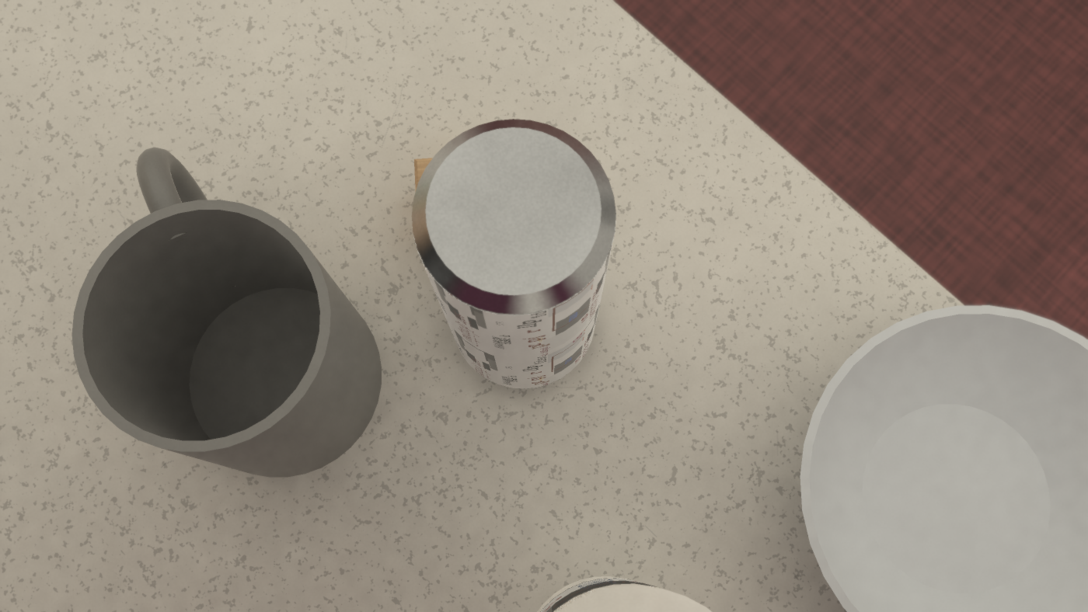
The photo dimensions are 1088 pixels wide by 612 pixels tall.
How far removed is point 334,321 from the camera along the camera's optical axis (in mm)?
316

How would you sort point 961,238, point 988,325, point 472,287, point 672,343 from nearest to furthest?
point 472,287 < point 988,325 < point 672,343 < point 961,238

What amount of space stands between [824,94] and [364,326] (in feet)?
2.897

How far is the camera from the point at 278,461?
0.353 meters

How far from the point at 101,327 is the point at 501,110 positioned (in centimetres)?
17.7

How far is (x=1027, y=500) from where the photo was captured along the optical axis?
39.1 cm

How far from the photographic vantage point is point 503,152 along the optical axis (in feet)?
0.929

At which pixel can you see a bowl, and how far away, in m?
(953, 467), 0.394 m

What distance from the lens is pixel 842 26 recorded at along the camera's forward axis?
3.859ft

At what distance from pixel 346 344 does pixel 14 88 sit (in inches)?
7.99

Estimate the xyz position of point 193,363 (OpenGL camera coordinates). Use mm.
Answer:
(-129, -21, -403)

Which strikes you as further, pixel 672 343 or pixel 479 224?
pixel 672 343

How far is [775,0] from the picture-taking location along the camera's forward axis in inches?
46.59

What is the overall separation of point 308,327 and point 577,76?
0.143 m

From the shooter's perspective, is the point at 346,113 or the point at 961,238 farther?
the point at 961,238

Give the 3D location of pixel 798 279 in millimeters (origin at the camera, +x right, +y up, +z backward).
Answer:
(96, 10, -414)

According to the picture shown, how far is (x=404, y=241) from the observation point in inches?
16.43

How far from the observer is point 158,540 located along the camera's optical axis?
15.45 inches
